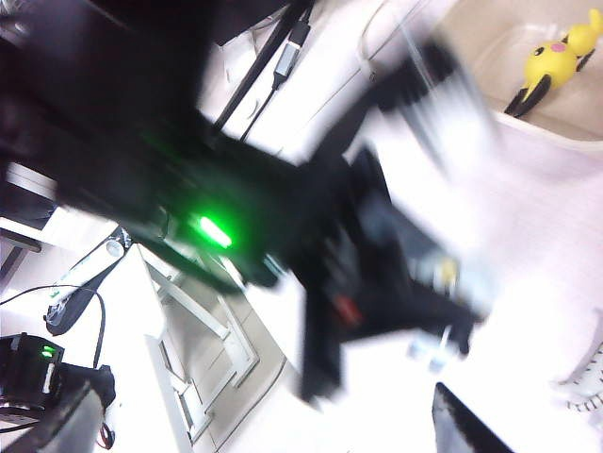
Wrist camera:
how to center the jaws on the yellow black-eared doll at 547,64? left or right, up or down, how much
right 0.162 meters / up 0.024 meters
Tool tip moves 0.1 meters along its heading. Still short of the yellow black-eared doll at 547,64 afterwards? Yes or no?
yes
